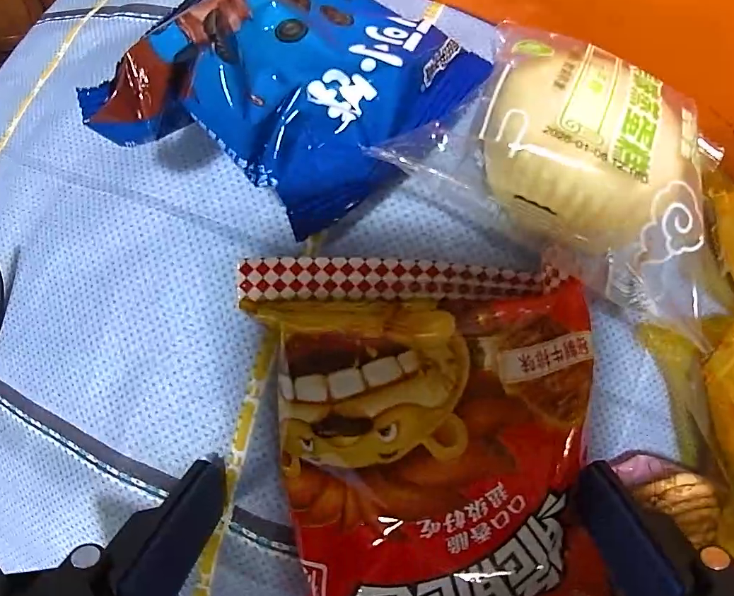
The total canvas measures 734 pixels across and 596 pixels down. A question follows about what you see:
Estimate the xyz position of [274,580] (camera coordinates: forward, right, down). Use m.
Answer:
(0.103, -0.028, 0.079)

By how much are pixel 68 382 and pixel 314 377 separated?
0.289 ft

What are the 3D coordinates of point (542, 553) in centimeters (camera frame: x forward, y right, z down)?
(8.3, 4.1, 5.9)

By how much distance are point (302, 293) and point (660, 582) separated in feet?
0.324

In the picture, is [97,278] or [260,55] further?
[97,278]

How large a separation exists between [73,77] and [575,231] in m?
0.199

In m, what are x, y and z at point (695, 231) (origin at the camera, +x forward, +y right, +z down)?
(0.089, 0.084, -0.020)

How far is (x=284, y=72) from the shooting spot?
92mm

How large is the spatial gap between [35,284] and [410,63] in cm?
14.0

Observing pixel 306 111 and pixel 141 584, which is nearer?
pixel 141 584

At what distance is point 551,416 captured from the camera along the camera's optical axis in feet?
0.296

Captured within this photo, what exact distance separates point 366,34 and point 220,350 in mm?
96

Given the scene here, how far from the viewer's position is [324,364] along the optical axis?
0.093 metres

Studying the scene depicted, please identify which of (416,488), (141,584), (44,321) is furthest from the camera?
(44,321)

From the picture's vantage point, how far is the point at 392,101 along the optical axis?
0.333 ft

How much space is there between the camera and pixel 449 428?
0.088 metres

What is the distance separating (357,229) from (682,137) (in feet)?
0.318

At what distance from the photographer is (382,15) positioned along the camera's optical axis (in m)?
0.111

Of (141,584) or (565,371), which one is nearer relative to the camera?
(141,584)

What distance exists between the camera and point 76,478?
108 mm

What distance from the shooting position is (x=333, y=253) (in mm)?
123

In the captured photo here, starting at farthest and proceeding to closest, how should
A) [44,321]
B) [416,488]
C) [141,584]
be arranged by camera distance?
[44,321] > [416,488] > [141,584]

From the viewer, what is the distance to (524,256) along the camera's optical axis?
0.408 ft
